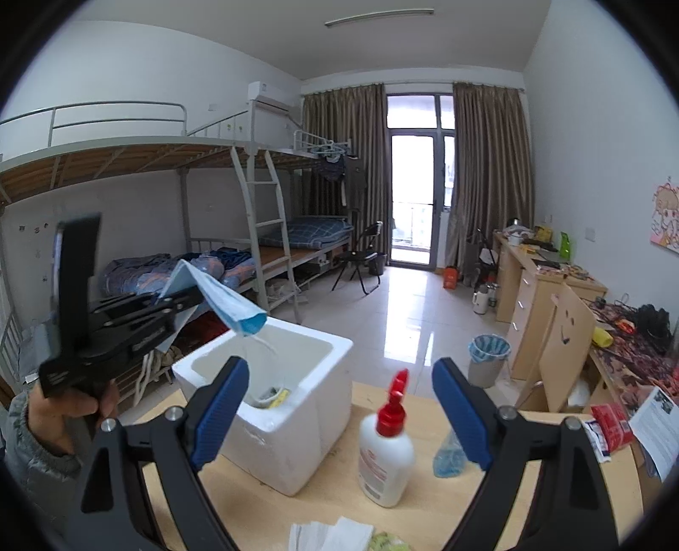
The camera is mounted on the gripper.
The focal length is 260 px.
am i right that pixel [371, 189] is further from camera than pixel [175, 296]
Yep.

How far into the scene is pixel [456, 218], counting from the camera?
About 3.09 m.

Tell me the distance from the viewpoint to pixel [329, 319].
About 2.31 m.

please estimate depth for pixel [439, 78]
About 2.51 m.

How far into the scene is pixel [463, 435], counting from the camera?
About 0.08 m.

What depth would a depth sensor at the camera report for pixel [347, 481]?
About 0.29 m.

